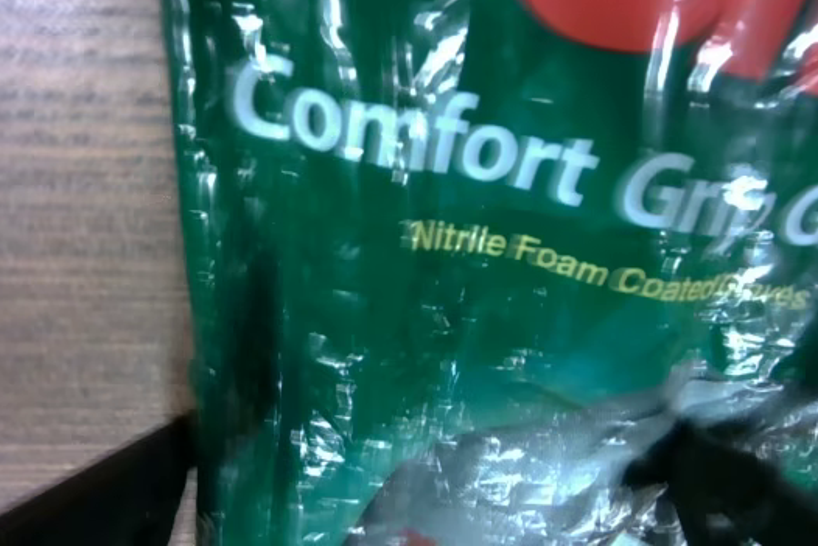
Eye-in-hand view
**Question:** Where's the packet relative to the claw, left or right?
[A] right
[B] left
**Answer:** A

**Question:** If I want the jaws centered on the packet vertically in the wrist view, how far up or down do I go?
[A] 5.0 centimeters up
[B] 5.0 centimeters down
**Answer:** A

